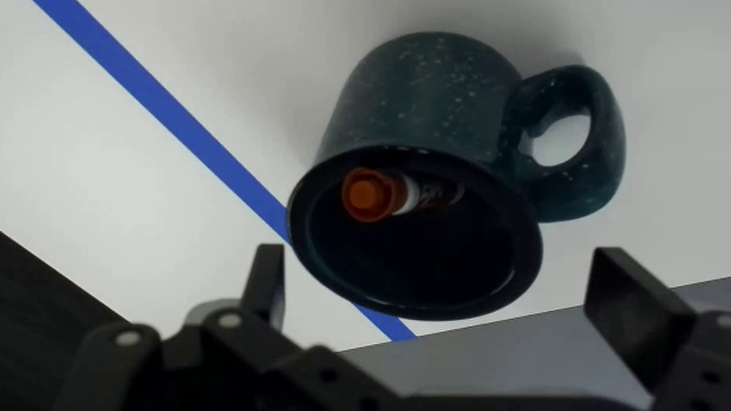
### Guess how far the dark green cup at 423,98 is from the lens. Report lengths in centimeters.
21.7 cm

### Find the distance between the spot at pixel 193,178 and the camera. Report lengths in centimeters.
36.8 cm

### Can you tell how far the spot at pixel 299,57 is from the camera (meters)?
0.285 m

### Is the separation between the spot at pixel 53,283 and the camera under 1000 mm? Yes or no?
no

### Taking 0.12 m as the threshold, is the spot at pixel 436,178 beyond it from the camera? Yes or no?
yes

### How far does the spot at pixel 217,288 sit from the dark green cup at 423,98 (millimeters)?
304 mm

